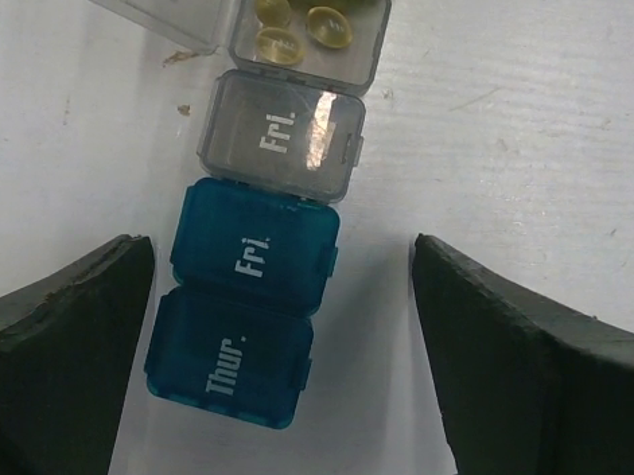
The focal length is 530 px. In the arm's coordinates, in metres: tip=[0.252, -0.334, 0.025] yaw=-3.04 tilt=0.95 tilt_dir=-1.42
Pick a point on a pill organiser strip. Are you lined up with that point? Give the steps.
Pill organiser strip: at (255, 248)
Going straight down, the gripper lands at: (279, 249)
Error right in the image ≈ -0.005 m
Error up in the image ≈ 0.001 m
Image right, in the arm's axes = (cos(yaw), sin(yaw)) = (cos(-3.04), sin(-3.04)) = (-0.995, -0.101)
Image up, in the arm's axes = (-sin(yaw), cos(yaw)) = (0.101, -0.995)
Move = error right · image right + error up · image up = -0.005 · (-0.995, -0.101) + 0.001 · (0.101, -0.995) = (0.005, 0.000) m
Target = tip + move = (0.252, -0.334) + (0.005, 0.000) = (0.257, -0.334) m
Distance to move = √(0.005² + 0.000²) = 0.005 m
Lined up (within 0.02 m)? 0.005 < 0.02, so yes
